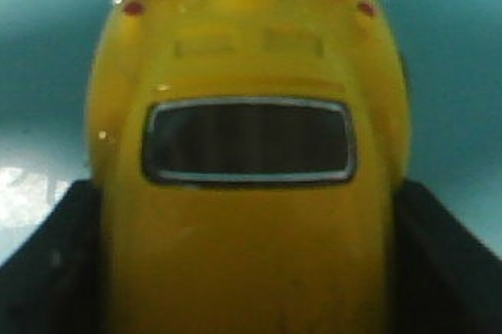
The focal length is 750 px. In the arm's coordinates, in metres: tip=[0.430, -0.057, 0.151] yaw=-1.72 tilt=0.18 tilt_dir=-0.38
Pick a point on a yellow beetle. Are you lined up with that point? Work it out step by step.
Yellow beetle: at (246, 232)
Spot straight below the gripper: (244, 276)
Offset right in the picture ≈ -0.003 m
Offset up in the picture ≈ 0.017 m
Picture right, in the arm's axes = (cos(yaw), sin(yaw)) = (cos(-1.72), sin(-1.72)) = (-0.149, -0.989)
Picture up, in the arm's axes = (-sin(yaw), cos(yaw)) = (0.989, -0.149)
Move = offset right × picture right + offset up × picture up = -0.003 × (-0.149, -0.989) + 0.017 × (0.989, -0.149) = (0.017, 0.000) m
Target = tip + move = (0.430, -0.057) + (0.017, 0.000) = (0.447, -0.057) m
Distance to move = √(0.017² + 0.000²) = 0.017 m
Lined up (within 0.02 m)? 0.017 < 0.02, so yes
